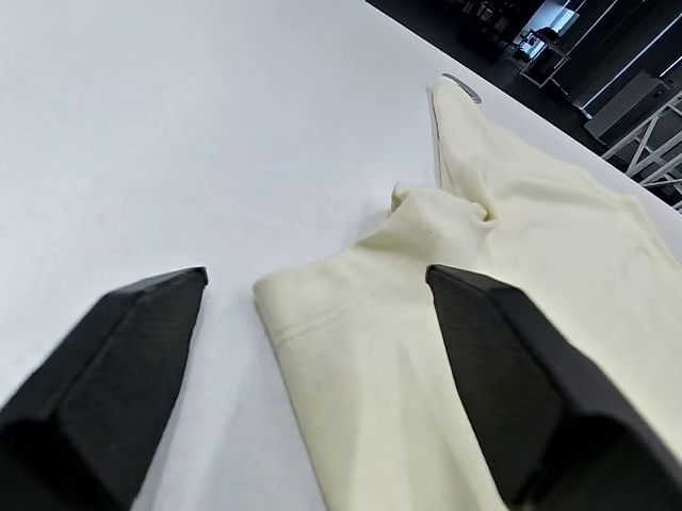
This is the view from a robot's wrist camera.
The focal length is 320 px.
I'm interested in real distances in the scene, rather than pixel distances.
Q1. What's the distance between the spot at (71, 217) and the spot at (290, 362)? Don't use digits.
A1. eight centimetres

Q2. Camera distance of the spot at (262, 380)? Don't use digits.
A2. ten centimetres

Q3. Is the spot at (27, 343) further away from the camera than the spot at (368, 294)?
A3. no

